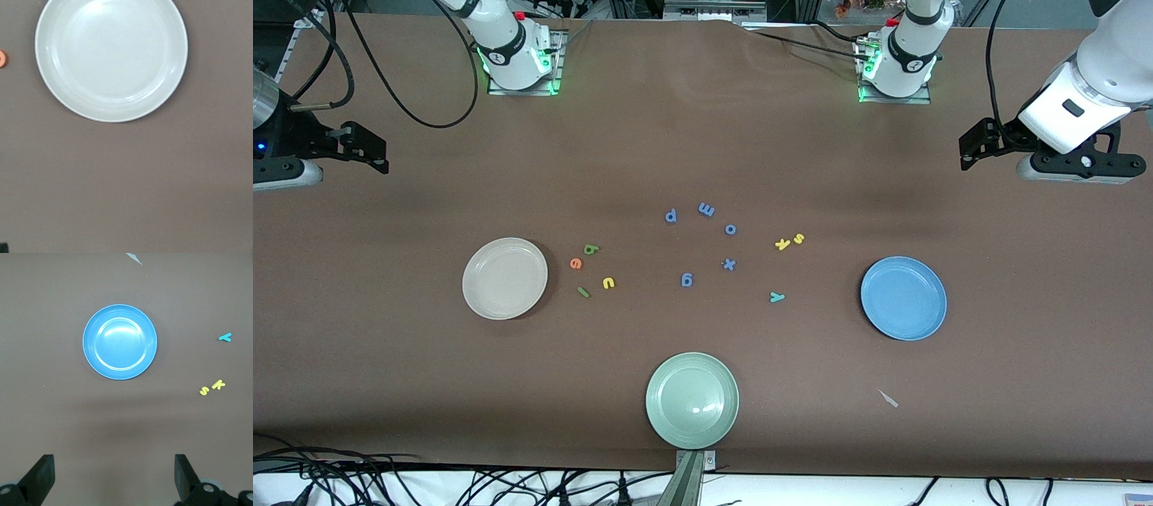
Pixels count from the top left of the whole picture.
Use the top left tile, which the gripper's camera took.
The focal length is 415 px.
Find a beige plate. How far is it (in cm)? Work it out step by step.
Pixel: (112, 46)
Edges: (35, 46), (188, 46)
Span in the image = 188 - 35 = 153 px
Real span ≈ 20.0 cm
Depth = focal length · real span / span in the image = 415 · 20.0 / 153 = 54.2 cm
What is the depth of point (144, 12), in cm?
54.8
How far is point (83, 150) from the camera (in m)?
0.590
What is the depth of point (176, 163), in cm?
59.4
